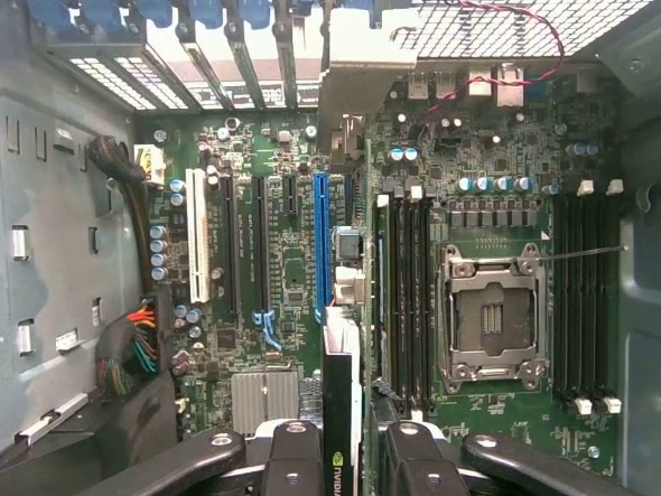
Question: Depth of the vents located at (135, 83) from the viewer (cm)? Digits only.
Answer: 23.1

Question: Range to point (654, 15) (cm)? Digits only.
Answer: 21.1

Question: If you stretched a string from point (518, 284) straight to point (278, 227), how long would it be (cm)? Digits only.
Answer: 16.8

Question: Give me the depth of point (518, 284). In cm, please. Digits only.
Answer: 30.1

Question: Tell me if point (164, 262) is nearer to the camera than 10cm.
Answer: no

Question: Can you tell how far point (531, 114) is from the camera (cm)? Digits only.
Answer: 30.2

Question: How far away does point (310, 11) sit from the point where this was shot (cm)? Digits only.
Answer: 18.3

